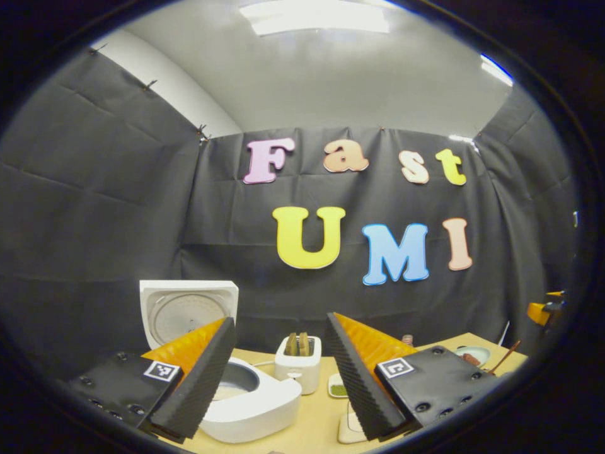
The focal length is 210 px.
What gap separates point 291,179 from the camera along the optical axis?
1060 millimetres

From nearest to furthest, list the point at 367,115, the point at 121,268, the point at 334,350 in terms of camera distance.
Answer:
1. the point at 334,350
2. the point at 121,268
3. the point at 367,115

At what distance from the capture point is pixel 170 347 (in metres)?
0.079

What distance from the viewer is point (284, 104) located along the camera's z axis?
2338mm

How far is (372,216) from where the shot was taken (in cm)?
93.1

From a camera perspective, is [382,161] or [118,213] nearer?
[118,213]

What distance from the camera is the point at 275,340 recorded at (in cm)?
84.1

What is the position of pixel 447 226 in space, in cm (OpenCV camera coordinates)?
(77.2, -0.9, 86.0)

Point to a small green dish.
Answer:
(338, 389)

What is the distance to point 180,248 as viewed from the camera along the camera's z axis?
103.7 centimetres

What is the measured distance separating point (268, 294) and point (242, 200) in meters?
0.580

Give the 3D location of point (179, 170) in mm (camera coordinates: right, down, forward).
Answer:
(-767, -415, 1053)

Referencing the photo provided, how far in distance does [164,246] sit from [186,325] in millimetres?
720

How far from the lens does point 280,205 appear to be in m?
1.022

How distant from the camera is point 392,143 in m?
1.036

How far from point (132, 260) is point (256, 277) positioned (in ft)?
2.043

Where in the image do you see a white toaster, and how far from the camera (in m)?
(299, 366), 0.432 m

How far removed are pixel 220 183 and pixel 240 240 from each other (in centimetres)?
44.1

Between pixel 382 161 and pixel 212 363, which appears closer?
pixel 212 363

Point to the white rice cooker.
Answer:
[256,403]
